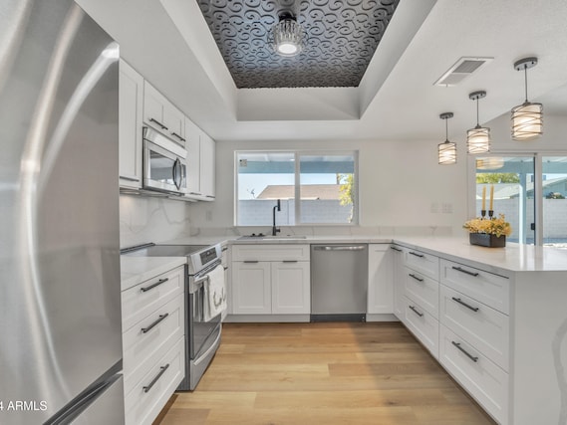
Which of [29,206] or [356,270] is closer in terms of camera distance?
[29,206]

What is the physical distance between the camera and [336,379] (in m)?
1.94

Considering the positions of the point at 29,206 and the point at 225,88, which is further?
the point at 225,88

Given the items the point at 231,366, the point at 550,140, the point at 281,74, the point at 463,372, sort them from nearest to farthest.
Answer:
the point at 463,372 → the point at 231,366 → the point at 281,74 → the point at 550,140

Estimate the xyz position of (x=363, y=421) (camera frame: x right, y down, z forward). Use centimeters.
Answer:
(45, 117, 155)

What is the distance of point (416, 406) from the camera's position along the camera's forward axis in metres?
1.66

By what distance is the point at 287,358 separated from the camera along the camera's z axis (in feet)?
7.35

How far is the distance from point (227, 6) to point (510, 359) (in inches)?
96.4

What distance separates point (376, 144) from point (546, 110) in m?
2.02

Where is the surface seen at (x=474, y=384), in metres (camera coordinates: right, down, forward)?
(1.06, 0.95, 1.51)

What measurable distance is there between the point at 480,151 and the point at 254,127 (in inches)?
83.4

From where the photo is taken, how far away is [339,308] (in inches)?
116

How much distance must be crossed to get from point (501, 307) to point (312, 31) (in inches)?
80.7

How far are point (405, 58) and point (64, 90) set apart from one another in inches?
66.9

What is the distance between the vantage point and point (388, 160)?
350 cm

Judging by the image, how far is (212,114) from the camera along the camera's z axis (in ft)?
8.63

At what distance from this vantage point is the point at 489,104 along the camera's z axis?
2.32 meters

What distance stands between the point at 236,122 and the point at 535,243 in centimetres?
394

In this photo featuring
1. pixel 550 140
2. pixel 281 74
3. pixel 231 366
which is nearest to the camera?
pixel 231 366

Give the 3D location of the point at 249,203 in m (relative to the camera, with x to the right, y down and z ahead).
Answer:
(-0.43, -0.12, 3.67)

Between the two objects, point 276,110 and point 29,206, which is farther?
point 276,110

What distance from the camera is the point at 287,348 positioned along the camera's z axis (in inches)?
94.7

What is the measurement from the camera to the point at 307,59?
2.35 meters
